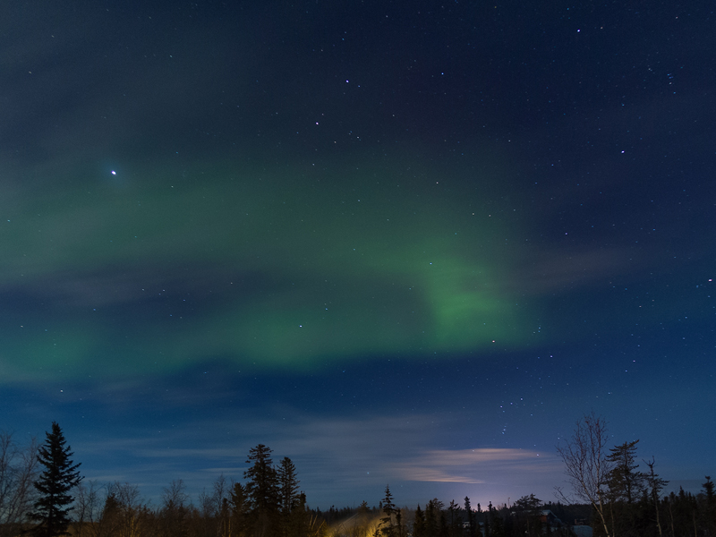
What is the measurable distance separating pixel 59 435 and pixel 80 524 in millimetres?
10885

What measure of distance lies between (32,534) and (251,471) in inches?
832

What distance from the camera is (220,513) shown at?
6650 cm

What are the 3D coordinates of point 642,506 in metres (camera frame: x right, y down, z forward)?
(32.53, 27.20, 55.00)

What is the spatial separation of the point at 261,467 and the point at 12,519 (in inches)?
979

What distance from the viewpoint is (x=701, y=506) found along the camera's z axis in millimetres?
72438

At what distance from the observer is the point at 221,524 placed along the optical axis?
2413 inches

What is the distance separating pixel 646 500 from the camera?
5709 cm

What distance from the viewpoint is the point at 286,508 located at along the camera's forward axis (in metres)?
58.1

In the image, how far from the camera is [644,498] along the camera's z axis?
2136 inches

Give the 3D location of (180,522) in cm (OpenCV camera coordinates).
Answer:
(-2903, 4146, 7850)

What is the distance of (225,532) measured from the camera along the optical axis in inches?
2036

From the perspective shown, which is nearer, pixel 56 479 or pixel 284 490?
pixel 56 479

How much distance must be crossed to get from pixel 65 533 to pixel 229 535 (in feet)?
50.7

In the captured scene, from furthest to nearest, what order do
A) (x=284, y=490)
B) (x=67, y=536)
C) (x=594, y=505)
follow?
(x=284, y=490), (x=67, y=536), (x=594, y=505)

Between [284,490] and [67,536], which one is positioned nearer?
[67,536]

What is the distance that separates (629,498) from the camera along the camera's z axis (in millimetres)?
49344

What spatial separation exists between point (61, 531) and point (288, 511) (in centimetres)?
2362

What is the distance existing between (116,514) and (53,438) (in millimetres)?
13494

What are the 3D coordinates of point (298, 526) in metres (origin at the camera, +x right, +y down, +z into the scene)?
(-6.50, 28.18, 52.44)

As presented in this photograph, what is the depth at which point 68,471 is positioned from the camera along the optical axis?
48656 millimetres

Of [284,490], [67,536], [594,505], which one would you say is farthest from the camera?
[284,490]
